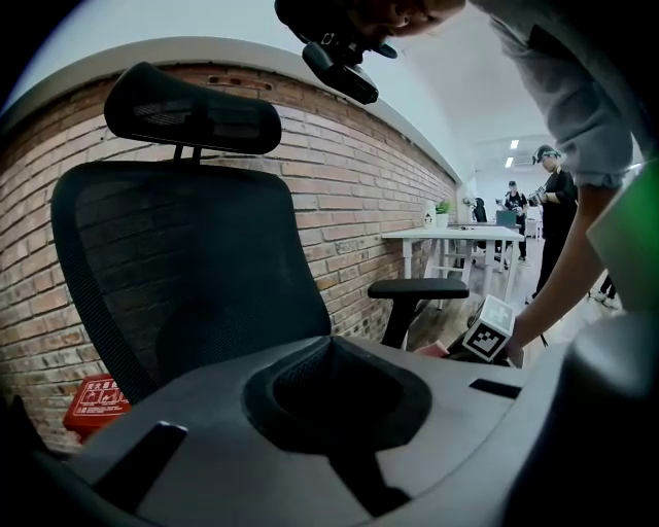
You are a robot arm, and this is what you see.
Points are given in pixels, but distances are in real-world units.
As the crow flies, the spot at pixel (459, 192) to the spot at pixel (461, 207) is 30 cm.
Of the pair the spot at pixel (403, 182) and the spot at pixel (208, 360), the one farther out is the spot at pixel (403, 182).
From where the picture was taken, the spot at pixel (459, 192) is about 235 cm away.
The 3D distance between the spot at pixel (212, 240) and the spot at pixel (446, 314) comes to 166 cm.
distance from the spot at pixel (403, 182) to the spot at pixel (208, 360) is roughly 131 cm
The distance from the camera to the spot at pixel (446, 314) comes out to 118 cm.
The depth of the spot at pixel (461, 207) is 234 cm.
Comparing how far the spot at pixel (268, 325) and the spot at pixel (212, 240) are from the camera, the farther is the spot at pixel (268, 325).
